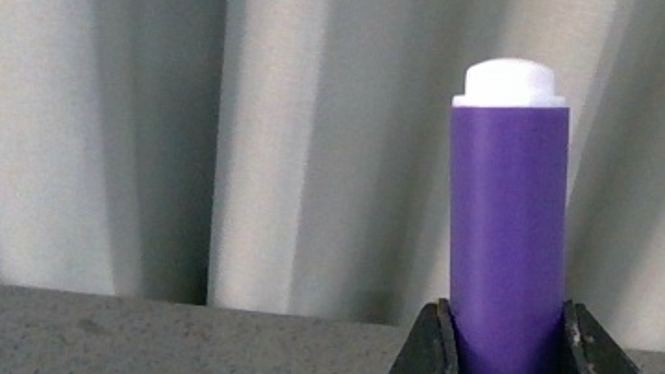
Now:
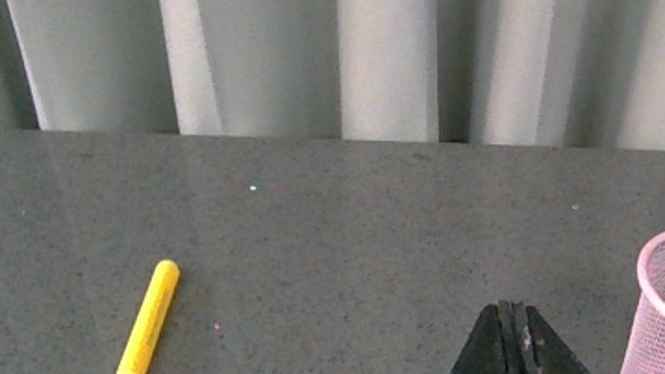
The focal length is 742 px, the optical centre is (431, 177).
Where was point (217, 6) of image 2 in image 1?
out of view
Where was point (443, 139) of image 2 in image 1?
[153, 289]
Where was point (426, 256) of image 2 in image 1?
out of view
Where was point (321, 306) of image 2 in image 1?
out of view
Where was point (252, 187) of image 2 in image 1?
out of view
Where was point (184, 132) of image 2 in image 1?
out of view
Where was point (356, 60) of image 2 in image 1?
out of view
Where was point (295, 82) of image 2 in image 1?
out of view
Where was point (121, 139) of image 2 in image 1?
out of view
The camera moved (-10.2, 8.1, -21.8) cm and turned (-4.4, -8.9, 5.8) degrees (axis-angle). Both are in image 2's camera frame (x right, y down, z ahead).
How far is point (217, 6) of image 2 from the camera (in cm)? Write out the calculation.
In image 1: out of view, so can't triangulate
Depth: about 58.0 cm
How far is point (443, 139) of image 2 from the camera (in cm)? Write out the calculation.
In image 1: (153, 289)
Lens distortion: small
Without the rotation = (153, 289) rotated by (4.4, 8.9, -5.8) degrees = (289, 248)
Disparity in x = 289 - 443 = -154 px
Pixels from centre = 289 - 431 = -142 px
Depth = (focal length * move right - pixels from centre * move ahead) / disparity = (742 * (-10.2) - (-142) * (-21.8)) / (-154) = (-7568.4 - 3095.6) / (-154) = -10664 / (-154) = 69.2 cm
